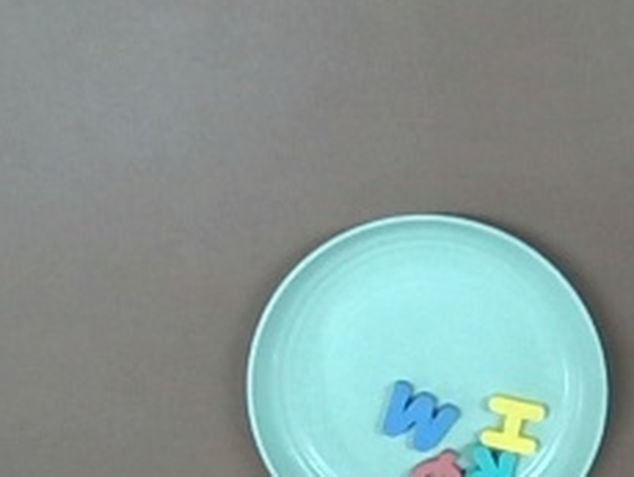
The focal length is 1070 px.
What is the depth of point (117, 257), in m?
0.610
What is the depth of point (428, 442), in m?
0.613
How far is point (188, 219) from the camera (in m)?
0.605
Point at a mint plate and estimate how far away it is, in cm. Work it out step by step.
Pixel: (359, 321)
Edges: (246, 390), (607, 390)
Span in pixels = 607 - 246 = 361 px
True span ~ 20.0 cm
Depth = focal length * true span / span in pixels = 1070 * 20.0 / 361 = 59.3 cm
